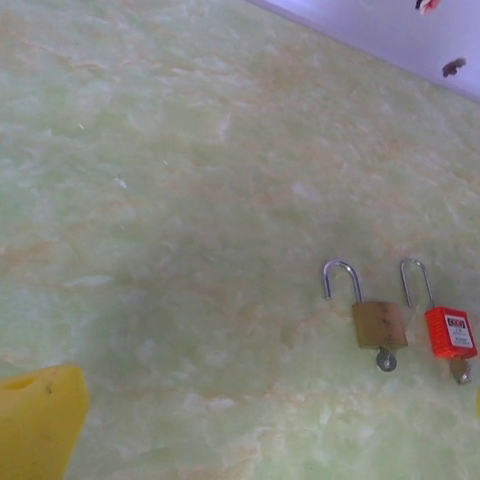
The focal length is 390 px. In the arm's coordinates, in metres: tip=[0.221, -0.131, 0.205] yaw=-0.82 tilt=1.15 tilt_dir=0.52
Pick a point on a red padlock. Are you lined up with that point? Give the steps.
Red padlock: pixel (449, 325)
Spot straight below the gripper: (140, 442)
Error right in the picture: about 0.263 m
Error up in the picture: about 0.115 m
Picture right, in the arm's axes = (cos(yaw), sin(yaw)) = (cos(-0.82), sin(-0.82)) = (0.682, -0.731)
Picture up, in the arm's axes = (-sin(yaw), cos(yaw)) = (0.731, 0.682)
Move = error right * picture right + error up * picture up = 0.263 * (0.682, -0.731) + 0.115 * (0.731, 0.682) = (0.263, -0.114) m
Goal = tip + move = (0.221, -0.131) + (0.263, -0.114) = (0.484, -0.245) m
Length of the move = sqrt(0.263^2 + (-0.114)^2) = 0.287 m
Lined up (within 0.02 m)? 0.287 >= 0.02, so no
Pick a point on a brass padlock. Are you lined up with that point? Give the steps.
Brass padlock: pixel (380, 329)
Spot straight below the gripper: (140, 442)
Error right in the picture: about 0.181 m
Error up in the picture: about 0.098 m
Picture right, in the arm's axes = (cos(yaw), sin(yaw)) = (cos(-0.82), sin(-0.82)) = (0.682, -0.731)
Picture up, in the arm's axes = (-sin(yaw), cos(yaw)) = (0.731, 0.682)
Move = error right * picture right + error up * picture up = 0.181 * (0.682, -0.731) + 0.098 * (0.731, 0.682) = (0.195, -0.065) m
Goal = tip + move = (0.221, -0.131) + (0.195, -0.065) = (0.416, -0.196) m
Length of the move = sqrt(0.195^2 + (-0.065)^2) = 0.206 m
Lined up (within 0.02 m)? 0.206 >= 0.02, so no
